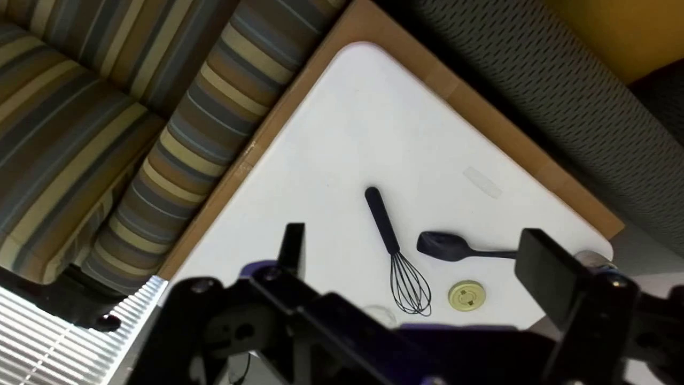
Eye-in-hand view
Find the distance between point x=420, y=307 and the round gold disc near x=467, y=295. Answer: 87 mm
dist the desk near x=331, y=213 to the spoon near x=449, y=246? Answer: 205 mm
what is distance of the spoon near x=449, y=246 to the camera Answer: 656 mm
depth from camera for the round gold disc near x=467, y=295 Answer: 716 mm
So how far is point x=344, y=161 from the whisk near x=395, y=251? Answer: 178 mm
